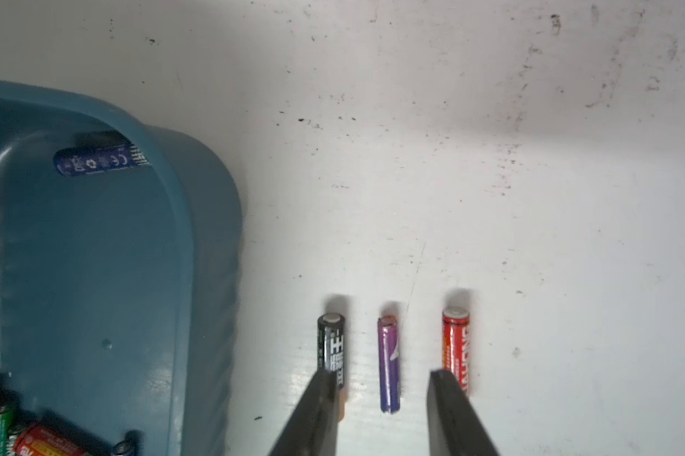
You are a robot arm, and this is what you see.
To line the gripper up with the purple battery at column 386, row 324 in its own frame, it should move 0.004 m right and 0.052 m down.
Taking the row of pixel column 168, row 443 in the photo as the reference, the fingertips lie above it.
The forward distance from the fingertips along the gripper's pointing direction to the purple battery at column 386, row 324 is 0.070 m.
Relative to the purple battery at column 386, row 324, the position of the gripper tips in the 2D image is lower.
